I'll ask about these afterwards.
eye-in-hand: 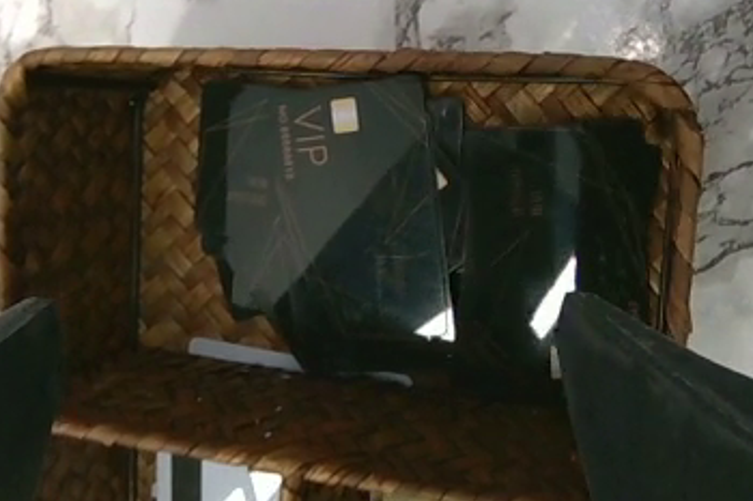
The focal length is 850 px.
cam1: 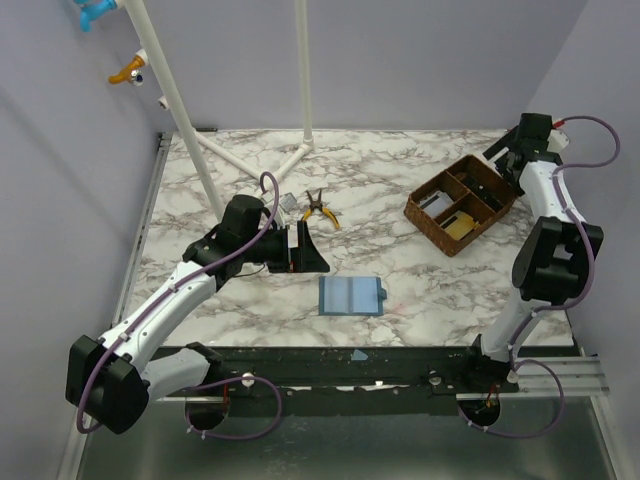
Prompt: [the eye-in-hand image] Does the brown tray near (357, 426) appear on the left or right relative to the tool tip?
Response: right

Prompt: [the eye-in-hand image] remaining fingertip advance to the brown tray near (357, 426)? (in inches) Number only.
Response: 1.2

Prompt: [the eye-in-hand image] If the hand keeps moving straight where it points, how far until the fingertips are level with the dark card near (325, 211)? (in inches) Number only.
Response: 4.1

